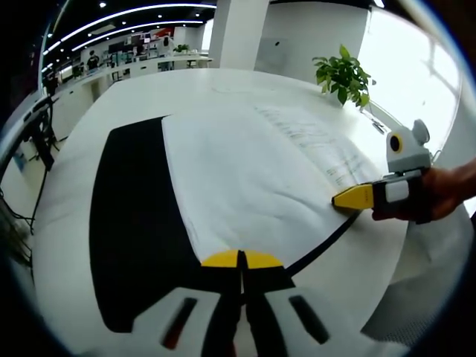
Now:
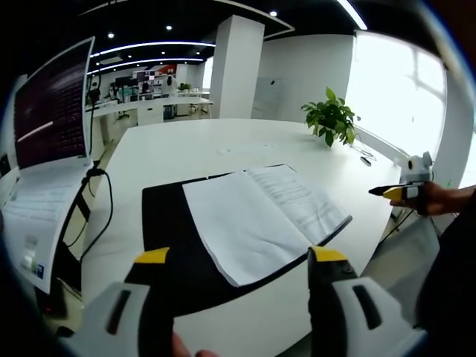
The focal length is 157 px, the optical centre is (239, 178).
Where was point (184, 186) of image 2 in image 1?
[163, 120]
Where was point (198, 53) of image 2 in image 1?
[197, 15]
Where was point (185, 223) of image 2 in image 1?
[155, 166]
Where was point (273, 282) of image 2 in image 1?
[302, 274]
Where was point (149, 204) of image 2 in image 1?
[112, 146]
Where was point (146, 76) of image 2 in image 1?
[141, 39]
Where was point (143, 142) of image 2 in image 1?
[128, 89]
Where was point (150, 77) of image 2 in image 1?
[145, 40]
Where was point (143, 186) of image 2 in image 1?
[114, 127]
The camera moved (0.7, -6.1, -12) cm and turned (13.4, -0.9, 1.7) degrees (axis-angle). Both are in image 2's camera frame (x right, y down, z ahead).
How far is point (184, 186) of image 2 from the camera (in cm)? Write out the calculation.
Match in image 1: (163, 120)
Lens distortion: too large to triangulate
Depth by eye ≈ 39.6 cm
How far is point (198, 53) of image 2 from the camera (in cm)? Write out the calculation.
Match in image 1: (197, 15)
Lens distortion: too large to triangulate
Depth by eye ≈ 510.8 cm
